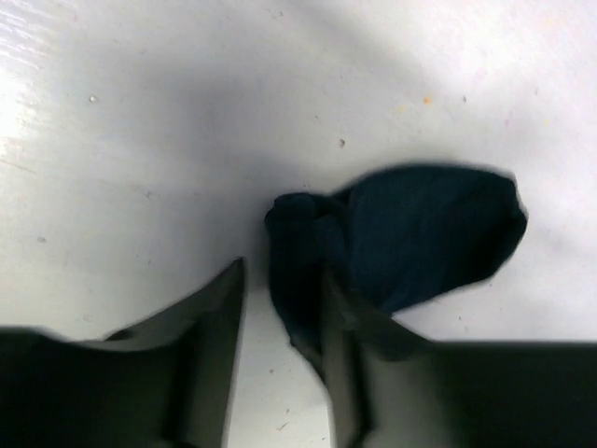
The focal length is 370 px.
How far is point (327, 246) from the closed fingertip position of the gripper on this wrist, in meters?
0.021

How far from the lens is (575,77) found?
0.624ft

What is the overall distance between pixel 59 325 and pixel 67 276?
2.2 centimetres

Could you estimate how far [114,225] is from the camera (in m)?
0.125

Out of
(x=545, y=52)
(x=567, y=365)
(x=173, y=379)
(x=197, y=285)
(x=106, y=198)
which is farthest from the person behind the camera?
(x=545, y=52)

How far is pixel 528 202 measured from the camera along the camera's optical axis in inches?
8.94

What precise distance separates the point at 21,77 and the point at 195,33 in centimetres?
4.8

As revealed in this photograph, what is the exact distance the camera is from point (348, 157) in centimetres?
15.3

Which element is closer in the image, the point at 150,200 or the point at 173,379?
the point at 173,379

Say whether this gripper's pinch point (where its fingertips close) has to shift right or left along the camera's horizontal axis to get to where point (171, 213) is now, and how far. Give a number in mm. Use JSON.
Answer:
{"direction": "left", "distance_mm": 40}

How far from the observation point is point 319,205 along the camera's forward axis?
0.491ft

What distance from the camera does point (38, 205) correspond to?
0.367 feet

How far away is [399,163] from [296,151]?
54mm

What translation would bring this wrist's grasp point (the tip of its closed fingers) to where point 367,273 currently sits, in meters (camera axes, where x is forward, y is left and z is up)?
(0.022, -0.039, -0.005)

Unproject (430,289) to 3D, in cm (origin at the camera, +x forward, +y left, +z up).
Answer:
(19.4, -7.1, -3.4)

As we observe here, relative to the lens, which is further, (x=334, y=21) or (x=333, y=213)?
(x=333, y=213)

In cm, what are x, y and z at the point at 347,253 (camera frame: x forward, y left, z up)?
(15.9, -2.2, -1.2)

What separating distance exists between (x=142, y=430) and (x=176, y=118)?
0.293ft

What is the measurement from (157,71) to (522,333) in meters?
0.355

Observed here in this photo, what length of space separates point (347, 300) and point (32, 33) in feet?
0.356

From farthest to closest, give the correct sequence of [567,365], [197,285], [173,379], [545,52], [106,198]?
[545,52]
[197,285]
[106,198]
[173,379]
[567,365]

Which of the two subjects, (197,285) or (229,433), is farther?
(229,433)

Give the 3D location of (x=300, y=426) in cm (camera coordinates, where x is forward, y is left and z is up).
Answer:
(23.8, -0.2, -13.1)

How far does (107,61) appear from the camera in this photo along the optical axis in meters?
0.102

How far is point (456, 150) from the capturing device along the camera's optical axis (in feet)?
0.585

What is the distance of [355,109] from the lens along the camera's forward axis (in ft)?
0.471

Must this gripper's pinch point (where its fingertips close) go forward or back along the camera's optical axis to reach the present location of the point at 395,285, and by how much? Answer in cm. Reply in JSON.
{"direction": "forward", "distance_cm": 3.2}
